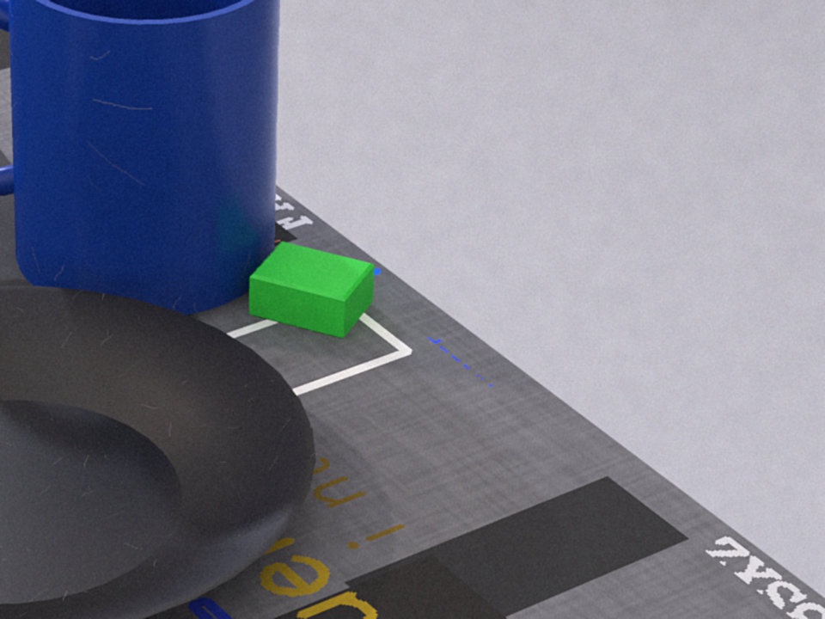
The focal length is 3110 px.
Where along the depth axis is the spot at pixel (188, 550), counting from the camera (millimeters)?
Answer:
~924 mm
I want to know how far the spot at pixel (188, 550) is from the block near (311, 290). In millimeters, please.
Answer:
~142 mm
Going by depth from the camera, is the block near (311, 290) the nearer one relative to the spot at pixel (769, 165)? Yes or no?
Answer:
yes
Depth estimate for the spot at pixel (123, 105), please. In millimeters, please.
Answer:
~1002 mm
